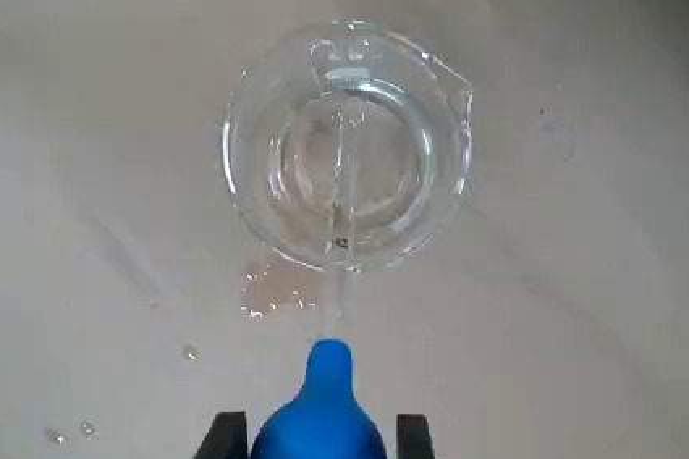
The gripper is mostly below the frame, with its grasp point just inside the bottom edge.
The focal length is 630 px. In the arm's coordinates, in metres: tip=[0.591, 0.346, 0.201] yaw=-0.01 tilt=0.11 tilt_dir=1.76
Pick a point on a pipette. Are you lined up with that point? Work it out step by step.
Pipette: at (321, 438)
Spot straight below the gripper: (325, 441)
Error right in the picture ≈ -0.001 m
Error up in the picture ≈ 0.002 m
Picture right, in the arm's axes = (cos(yaw), sin(yaw)) = (cos(-0.01), sin(-0.01)) = (1.000, -0.010)
Picture up, in the arm's axes = (-sin(yaw), cos(yaw)) = (0.010, 1.000)
Move = error right · picture right + error up · picture up = -0.001 · (1.000, -0.010) + 0.002 · (0.010, 1.000) = (-0.001, 0.002) m
Goal = tip + move = (0.591, 0.346) + (-0.001, 0.002) = (0.590, 0.348) m
Distance to move = √((-0.001)² + 0.002²) = 0.002 m
Lined up (within 0.02 m)? 0.002 < 0.02, so yes
